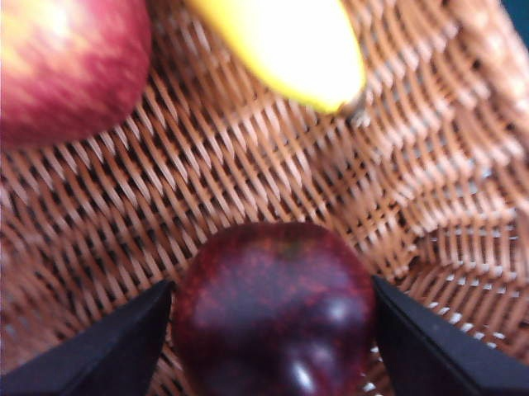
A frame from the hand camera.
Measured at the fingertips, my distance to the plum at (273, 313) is 3.3 cm.
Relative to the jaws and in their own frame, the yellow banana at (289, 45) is 0.5 cm right, 7.4 cm up and 1.7 cm forward.
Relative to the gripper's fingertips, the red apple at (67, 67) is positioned 4.8 cm left, 6.9 cm up and 1.2 cm back.
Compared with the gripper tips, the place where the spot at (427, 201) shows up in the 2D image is higher.
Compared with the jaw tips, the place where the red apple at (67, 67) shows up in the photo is higher.
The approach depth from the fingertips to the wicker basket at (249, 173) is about 4.0 cm.
